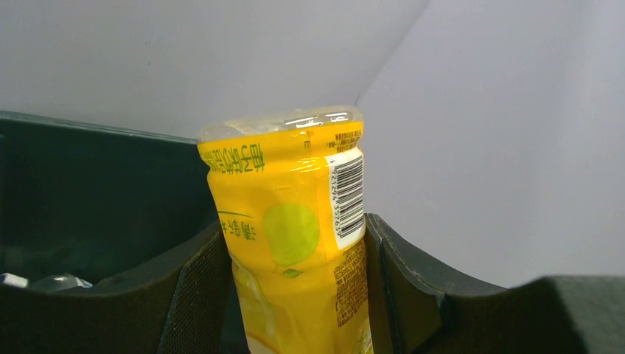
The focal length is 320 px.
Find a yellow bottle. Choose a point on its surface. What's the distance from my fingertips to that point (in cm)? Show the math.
Where the fingertips would meet: at (299, 221), depth ≈ 14.9 cm
Yellow bottle: at (295, 265), depth ≈ 11.0 cm
Forward = object depth - fingertip depth = 11.0 - 14.9 = -3.9 cm
Right of the fingertips ≈ 0.1 cm
Down from the fingertips ≈ 1.0 cm
Distance = sqrt(forward^2 + right^2 + down^2) = sqrt((-3.9)^2 + 0.1^2 + 1.0^2) = 4.0 cm
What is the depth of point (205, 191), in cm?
39.5
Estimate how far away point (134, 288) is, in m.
0.065
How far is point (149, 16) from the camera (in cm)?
28.5
